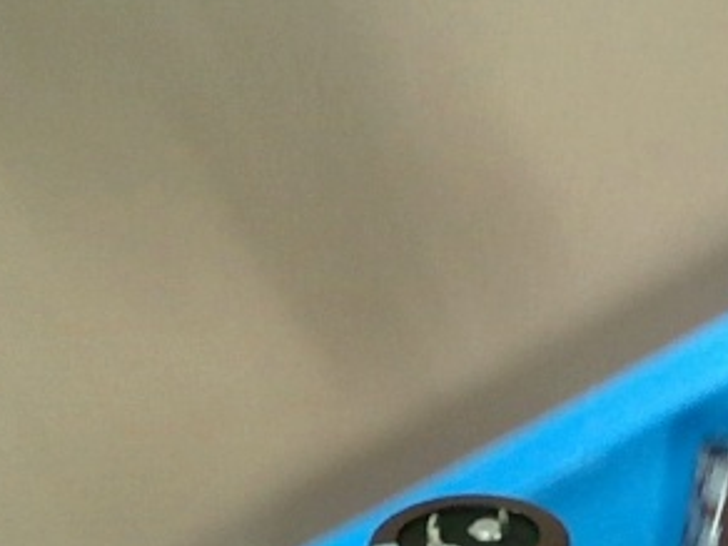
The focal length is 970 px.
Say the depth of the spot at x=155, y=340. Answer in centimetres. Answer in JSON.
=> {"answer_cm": 30.1}
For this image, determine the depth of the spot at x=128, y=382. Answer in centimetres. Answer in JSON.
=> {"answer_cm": 30.5}
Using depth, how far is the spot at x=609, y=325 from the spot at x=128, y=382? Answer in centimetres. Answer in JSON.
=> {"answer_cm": 14.5}
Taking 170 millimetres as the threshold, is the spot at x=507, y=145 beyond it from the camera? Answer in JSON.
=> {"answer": true}
